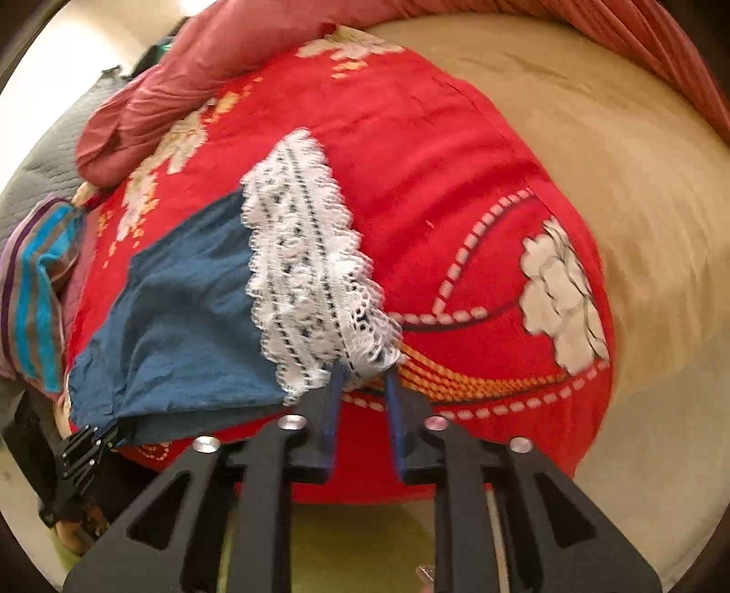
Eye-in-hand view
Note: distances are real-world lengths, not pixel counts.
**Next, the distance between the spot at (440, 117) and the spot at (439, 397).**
About 19.1 cm

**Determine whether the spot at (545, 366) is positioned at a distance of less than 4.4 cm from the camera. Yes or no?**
No

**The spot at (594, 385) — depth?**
About 9.8 cm

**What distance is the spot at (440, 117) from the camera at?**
About 17.3 cm

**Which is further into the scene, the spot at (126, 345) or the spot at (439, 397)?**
The spot at (126, 345)

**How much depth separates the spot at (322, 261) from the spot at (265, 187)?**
About 3.9 cm

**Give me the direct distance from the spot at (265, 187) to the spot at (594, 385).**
About 23.2 cm

